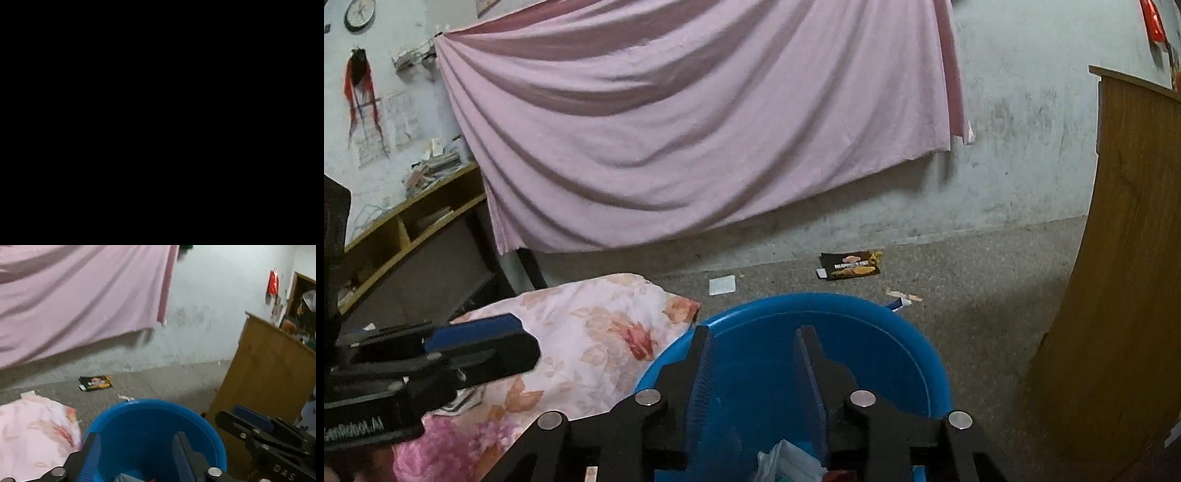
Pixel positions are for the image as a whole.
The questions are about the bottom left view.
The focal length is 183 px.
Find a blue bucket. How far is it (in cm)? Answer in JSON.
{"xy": [149, 403], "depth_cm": 39.9}
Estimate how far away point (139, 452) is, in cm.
46.9
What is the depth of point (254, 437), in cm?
14.2
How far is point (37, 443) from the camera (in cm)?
21.2
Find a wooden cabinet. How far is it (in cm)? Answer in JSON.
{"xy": [267, 375], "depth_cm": 56.7}
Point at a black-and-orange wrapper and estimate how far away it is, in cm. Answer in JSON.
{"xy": [95, 383], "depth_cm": 116.5}
